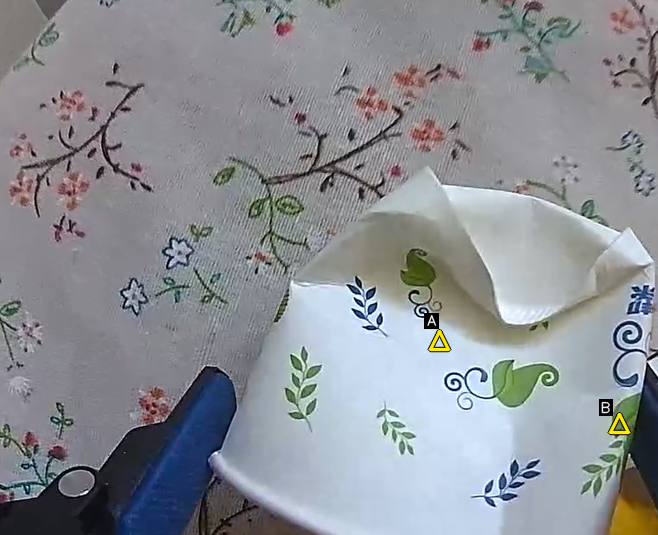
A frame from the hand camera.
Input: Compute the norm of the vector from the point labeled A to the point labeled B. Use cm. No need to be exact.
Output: 4 centimetres.
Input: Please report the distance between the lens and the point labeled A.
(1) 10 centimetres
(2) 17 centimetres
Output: 1
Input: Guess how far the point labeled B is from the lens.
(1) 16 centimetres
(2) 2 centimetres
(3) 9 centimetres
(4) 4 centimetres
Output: 3
